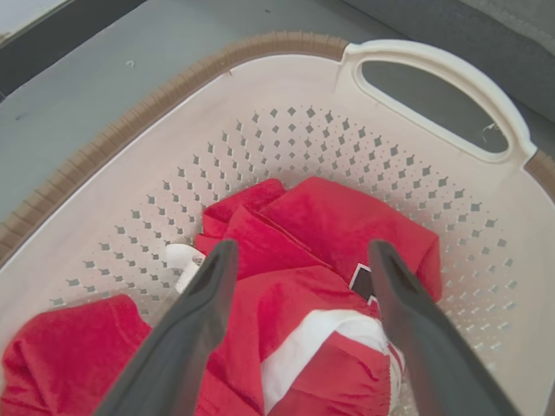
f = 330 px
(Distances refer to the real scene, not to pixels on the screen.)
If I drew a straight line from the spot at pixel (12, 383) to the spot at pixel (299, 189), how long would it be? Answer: 19.0 centimetres
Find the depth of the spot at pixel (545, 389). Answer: 12.3 centimetres
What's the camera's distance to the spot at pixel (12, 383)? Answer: 16.4 centimetres
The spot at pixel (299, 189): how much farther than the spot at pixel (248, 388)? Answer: 5.0 centimetres
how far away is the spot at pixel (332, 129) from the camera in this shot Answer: 22.3 centimetres
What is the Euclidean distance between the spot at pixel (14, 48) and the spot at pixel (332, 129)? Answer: 34.5 centimetres
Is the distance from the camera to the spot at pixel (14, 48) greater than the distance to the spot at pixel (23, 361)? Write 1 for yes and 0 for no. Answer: 1
